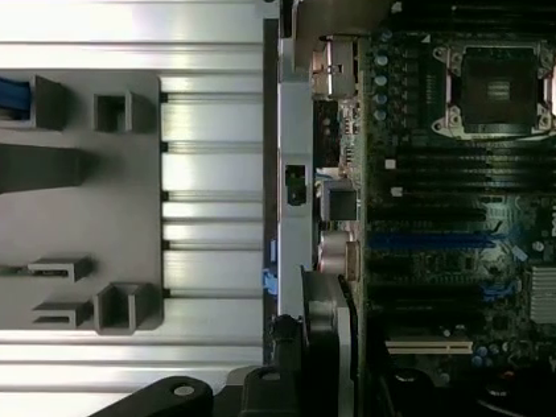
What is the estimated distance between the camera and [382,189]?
1.306ft

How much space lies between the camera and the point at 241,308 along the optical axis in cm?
43.0

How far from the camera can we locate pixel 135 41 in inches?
16.27

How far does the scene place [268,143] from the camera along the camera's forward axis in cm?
40.0

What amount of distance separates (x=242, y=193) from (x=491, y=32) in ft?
0.756

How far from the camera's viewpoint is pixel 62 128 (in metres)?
0.418

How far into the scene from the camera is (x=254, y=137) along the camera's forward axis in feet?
1.366

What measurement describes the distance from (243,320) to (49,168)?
0.189 meters

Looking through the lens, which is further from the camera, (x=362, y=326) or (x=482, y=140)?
(x=482, y=140)

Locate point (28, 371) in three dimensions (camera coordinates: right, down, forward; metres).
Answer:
(-0.207, 0.135, 0.444)

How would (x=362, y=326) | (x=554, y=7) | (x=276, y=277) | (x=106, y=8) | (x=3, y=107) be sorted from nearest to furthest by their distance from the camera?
(x=362, y=326), (x=276, y=277), (x=3, y=107), (x=554, y=7), (x=106, y=8)

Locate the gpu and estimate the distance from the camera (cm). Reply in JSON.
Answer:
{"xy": [337, 368], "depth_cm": 13.0}

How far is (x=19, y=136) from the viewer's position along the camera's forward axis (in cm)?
41.9

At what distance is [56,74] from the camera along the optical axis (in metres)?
0.416

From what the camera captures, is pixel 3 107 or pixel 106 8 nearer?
pixel 3 107

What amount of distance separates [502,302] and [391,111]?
0.571 feet

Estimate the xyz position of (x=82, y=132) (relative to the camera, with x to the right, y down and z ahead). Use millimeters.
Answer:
(-156, -61, 418)

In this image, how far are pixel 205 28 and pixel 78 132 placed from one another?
131mm
